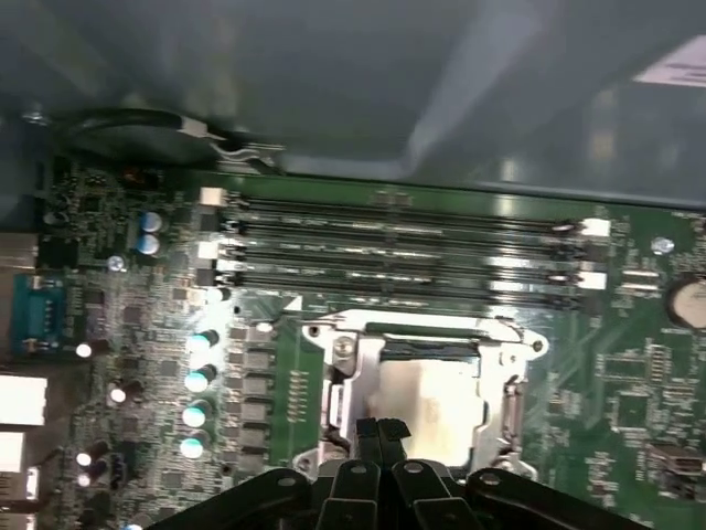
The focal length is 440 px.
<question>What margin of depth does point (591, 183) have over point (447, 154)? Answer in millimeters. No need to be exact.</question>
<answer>24 mm</answer>
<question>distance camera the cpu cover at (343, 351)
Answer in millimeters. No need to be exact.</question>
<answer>178 mm</answer>
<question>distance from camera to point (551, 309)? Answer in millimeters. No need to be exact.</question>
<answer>185 mm</answer>
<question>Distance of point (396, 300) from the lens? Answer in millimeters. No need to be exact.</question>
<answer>182 mm</answer>
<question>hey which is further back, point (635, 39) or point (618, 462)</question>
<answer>point (618, 462)</answer>
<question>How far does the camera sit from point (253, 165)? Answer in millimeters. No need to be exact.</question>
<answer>176 mm</answer>
